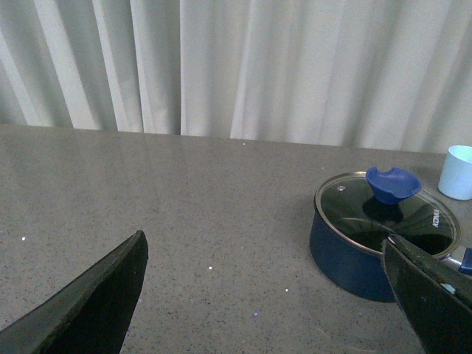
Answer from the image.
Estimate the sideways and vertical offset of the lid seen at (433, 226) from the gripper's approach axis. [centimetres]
right: 23.1 cm; down: 15.4 cm
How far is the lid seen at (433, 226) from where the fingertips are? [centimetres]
34.2 cm
